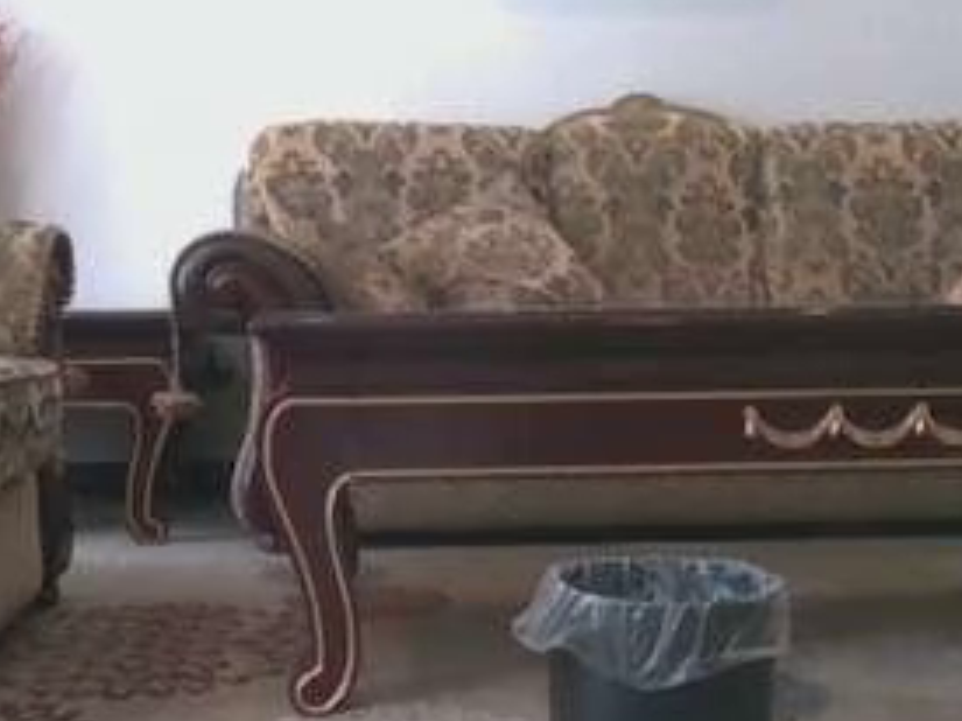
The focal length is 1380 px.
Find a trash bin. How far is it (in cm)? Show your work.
Position in the image: (662, 649)
Endpoints: (550, 717), (771, 717)
Apparent size = 771 − 550 = 221 px
True size ≈ 20.1 cm
Depth = focal length × true size / apparent size = 1380 × 20.1 / 221 = 125.5 cm
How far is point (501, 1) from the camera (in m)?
3.590
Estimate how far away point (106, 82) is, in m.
3.596
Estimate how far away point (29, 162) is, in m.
3.630
